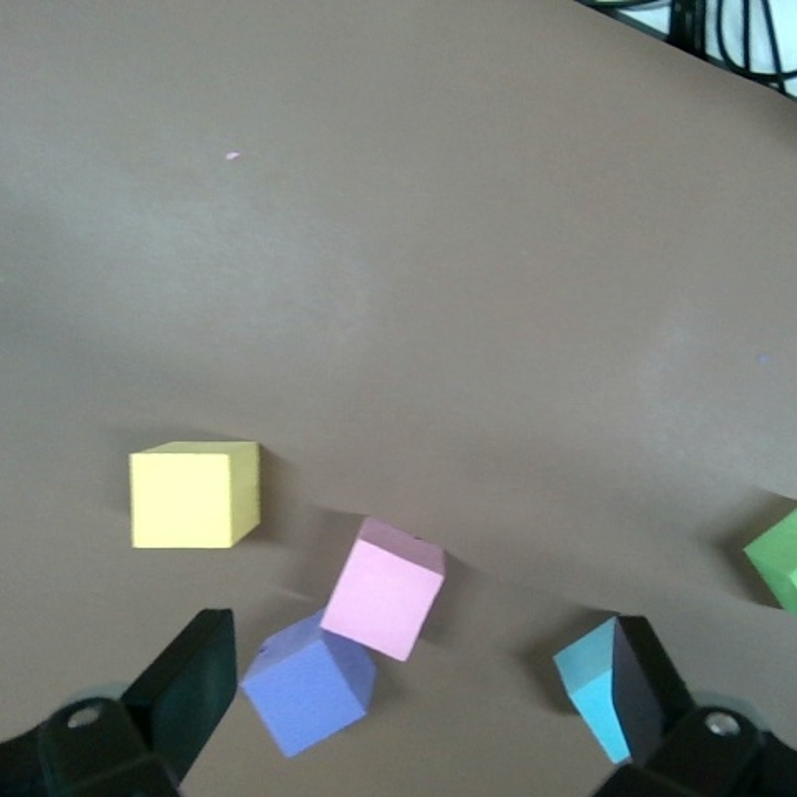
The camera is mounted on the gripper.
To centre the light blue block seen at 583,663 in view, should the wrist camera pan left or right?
right
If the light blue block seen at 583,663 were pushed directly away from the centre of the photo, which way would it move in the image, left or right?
right
